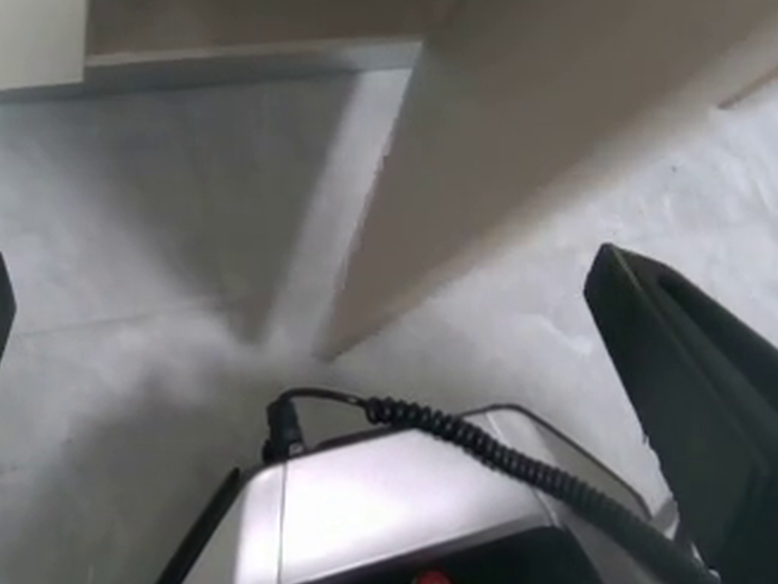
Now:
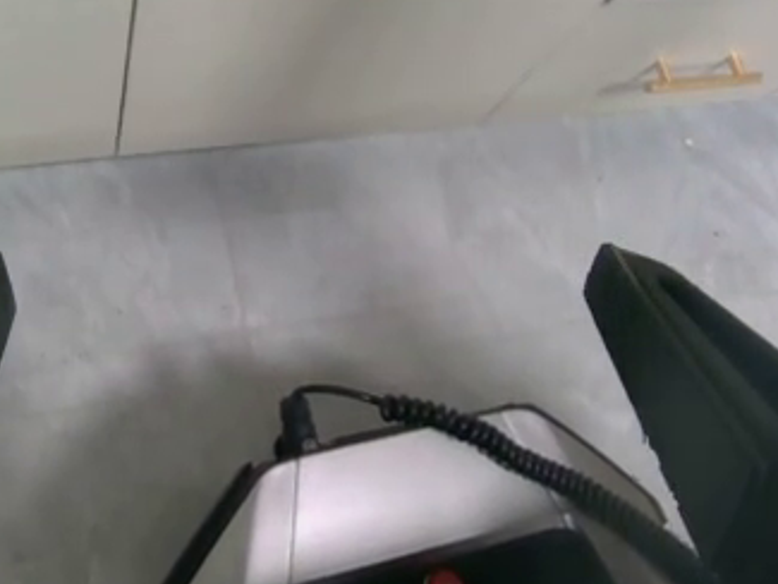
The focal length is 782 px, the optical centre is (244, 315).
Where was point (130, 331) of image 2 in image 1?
[103, 258]
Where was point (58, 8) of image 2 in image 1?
out of view
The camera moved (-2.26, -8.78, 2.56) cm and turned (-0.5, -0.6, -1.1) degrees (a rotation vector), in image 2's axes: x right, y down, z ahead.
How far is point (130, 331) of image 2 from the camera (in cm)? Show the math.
Match in image 1: (103, 258)
Lens distortion: small
Without the rotation = (103, 258) rotated by (0.5, 0.6, 1.1) degrees = (113, 249)
Parallax in y = 249 − 331 = -82 px
Pixels from centre = 249 − 315 = -66 px
Depth = (focal length × move down − pixels from centre × move ahead) / parallax = (782 × (-8.78) − (-66) × 2.56) / (-82) = (-6865.96 − (-168.96)) / (-82) = -6697 / (-82) = 81.7 cm
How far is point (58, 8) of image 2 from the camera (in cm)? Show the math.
Match in image 1: out of view, so can't triangulate
Depth by eye ≈ 50.6 cm
